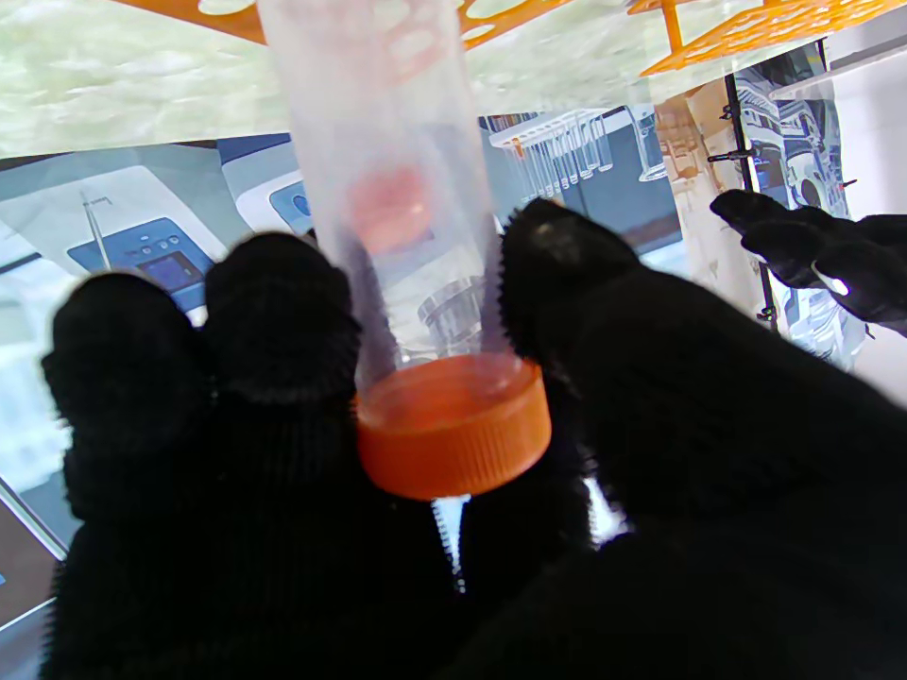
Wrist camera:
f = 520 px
The span of the orange cap near (x=452, y=429) along its longest direction is 0.036 meters.
The orange cap near (x=452, y=429) appears at a camera distance of 0.092 meters.
Width-wise, the orange cap near (x=452, y=429) comes in at 0.025 meters.
